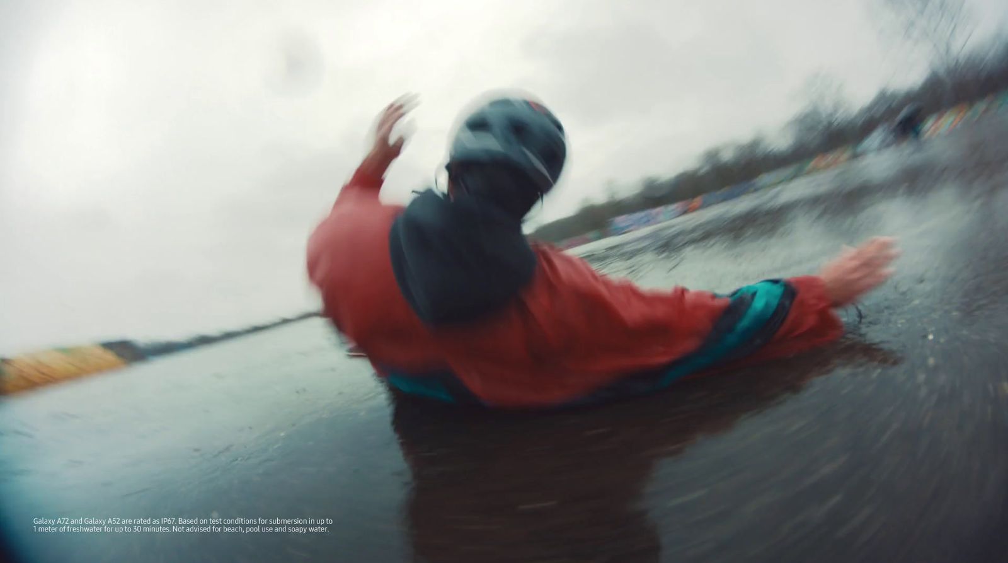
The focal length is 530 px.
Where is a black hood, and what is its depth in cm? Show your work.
Position in the image: (458, 257)
Edge pixels: (389, 241), (532, 275)
Size in pixels = √((532 − 389)² + (275 − 241)²) = 147 px
Physical size ≈ 27.2 cm
Depth = focal length × physical size / size in pixels = 530 × 27.2 / 147 = 98.1 cm
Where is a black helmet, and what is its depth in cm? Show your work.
Position in the image: (513, 140)
Edge pixels: (458, 130), (566, 149)
Size in pixels = √((566 − 458)² + (149 − 130)²) = 110 px
Physical size ≈ 20.5 cm
Depth = focal length × physical size / size in pixels = 530 × 20.5 / 110 = 98.8 cm
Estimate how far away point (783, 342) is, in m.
1.185
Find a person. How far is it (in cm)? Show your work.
Position in the image: (537, 295)
Edge pixels: (312, 242), (840, 335)
Size in pixels = √((840 − 312)² + (335 − 242)²) = 536 px
Physical size ≈ 111.3 cm
Depth = focal length × physical size / size in pixels = 530 × 111.3 / 536 = 110.1 cm
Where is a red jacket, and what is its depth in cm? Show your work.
Position in the image: (537, 323)
Edge pixels: (312, 278), (831, 339)
Size in pixels = √((831 − 312)² + (339 − 278)²) = 523 px
Physical size ≈ 110.1 cm
Depth = focal length × physical size / size in pixels = 530 × 110.1 / 523 = 111.6 cm
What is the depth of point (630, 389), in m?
1.165
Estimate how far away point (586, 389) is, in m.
1.152
